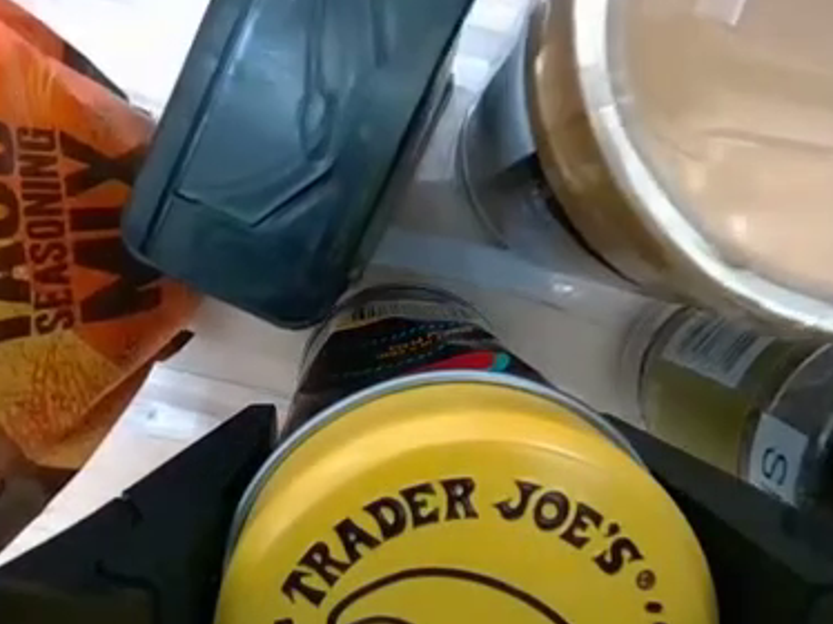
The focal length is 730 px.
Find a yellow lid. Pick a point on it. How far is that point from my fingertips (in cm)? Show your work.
Where the fingertips would meet: pixel (434, 442), depth ≈ 10.9 cm
Yellow lid: pixel (468, 573), depth ≈ 6.4 cm
Ahead = object depth - fingertip depth = 6.4 - 10.9 = -4.5 cm
Right of the fingertips ≈ -0.1 cm
Down from the fingertips ≈ 0.4 cm
Straight-line distance = sqrt(ahead^2 + right^2 + down^2) = sqrt((-4.5)^2 + (-0.1)^2 + 0.4^2) = 4.5 cm
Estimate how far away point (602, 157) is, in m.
0.06
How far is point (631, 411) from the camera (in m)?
0.18
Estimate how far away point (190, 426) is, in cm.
18.7
